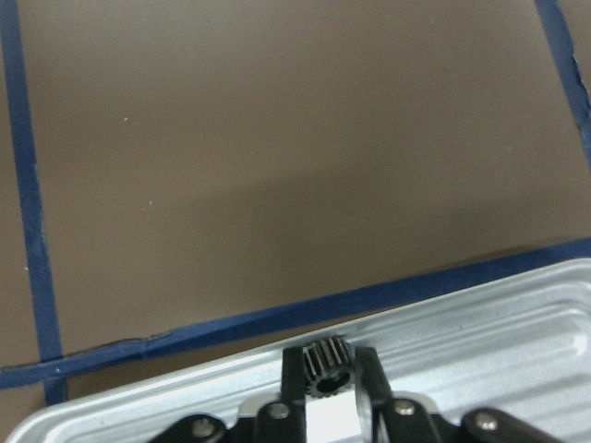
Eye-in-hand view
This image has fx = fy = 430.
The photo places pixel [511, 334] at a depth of 16.9 cm.
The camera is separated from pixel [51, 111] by 20.1 cm.
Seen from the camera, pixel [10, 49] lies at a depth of 20.6 cm.
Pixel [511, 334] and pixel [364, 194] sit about 8.1 cm from each other.
